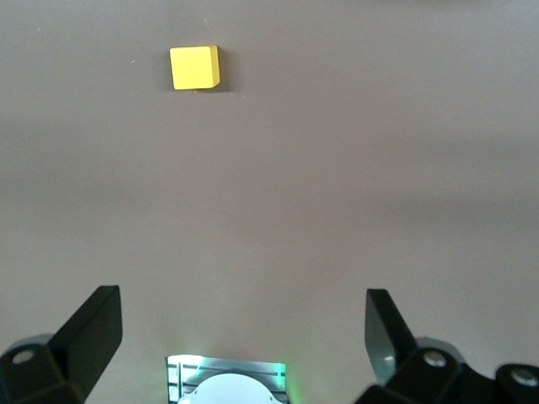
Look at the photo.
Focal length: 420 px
> how much up/down does the arm need to go, in the gripper's frame, to face the block at (194, 67) straight on
Options: 12 cm up | 12 cm down
12 cm up
> Looking at the image, is the block at (194, 67) situated on the gripper's left or right?
Options: left | right
left
> The block at (194, 67): still ahead of the fingertips after they advance 20 cm in the direction they face?
Options: Yes | No
Yes
